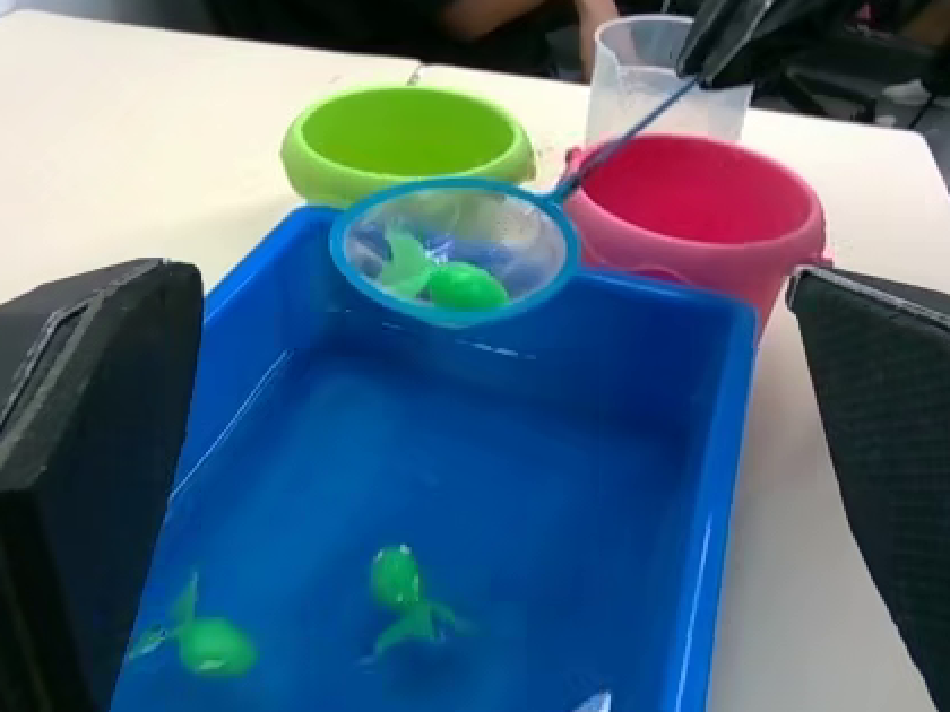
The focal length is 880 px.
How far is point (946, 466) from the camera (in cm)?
7.2
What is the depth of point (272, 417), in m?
0.349
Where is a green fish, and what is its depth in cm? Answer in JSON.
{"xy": [216, 649], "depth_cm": 25.4}
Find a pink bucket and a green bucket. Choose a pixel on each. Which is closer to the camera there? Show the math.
Pink bucket: at (697, 211), depth: about 37.3 cm
Green bucket: at (372, 141), depth: about 44.6 cm
Depths: 37.3 < 44.6
Closer to the camera: pink bucket
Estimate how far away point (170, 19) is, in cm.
101.4
